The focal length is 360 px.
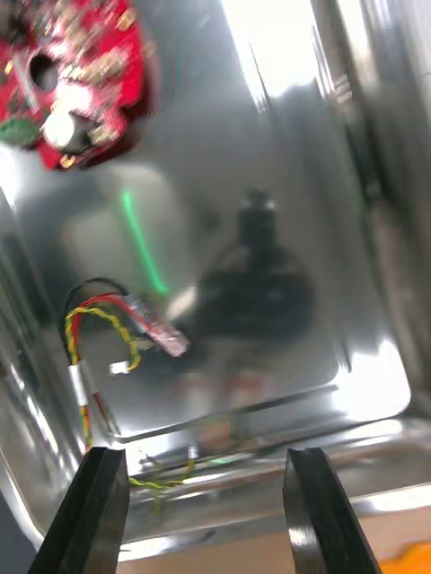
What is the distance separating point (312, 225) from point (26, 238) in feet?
0.51

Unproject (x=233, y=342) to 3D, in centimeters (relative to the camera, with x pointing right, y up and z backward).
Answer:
(1.4, -3.0, -19.5)

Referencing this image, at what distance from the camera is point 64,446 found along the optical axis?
0.715 feet

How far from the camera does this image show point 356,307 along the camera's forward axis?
183 millimetres

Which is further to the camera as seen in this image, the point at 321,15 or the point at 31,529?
the point at 31,529

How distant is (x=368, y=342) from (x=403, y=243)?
0.06 meters

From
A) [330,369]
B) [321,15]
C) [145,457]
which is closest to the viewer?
[321,15]

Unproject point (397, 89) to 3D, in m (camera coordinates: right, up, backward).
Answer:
(0.088, 0.092, -0.163)

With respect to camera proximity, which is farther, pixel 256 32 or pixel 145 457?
pixel 145 457

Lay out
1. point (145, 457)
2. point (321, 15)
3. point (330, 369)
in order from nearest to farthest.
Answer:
point (321, 15)
point (330, 369)
point (145, 457)

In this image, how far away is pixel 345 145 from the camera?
168mm

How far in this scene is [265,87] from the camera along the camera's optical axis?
0.552ft

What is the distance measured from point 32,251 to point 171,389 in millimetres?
112

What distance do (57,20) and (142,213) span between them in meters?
0.10

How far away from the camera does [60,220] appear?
0.19m

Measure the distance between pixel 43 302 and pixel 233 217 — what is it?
12.0 cm

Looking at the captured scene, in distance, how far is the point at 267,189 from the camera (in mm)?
177

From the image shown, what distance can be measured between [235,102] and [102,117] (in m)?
0.06

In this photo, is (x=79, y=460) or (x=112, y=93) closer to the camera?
(x=112, y=93)

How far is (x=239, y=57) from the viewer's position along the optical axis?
6.59 inches

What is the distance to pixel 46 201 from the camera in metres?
0.19

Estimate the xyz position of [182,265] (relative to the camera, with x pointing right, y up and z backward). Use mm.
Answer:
(-13, 11, -191)

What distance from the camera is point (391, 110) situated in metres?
0.17
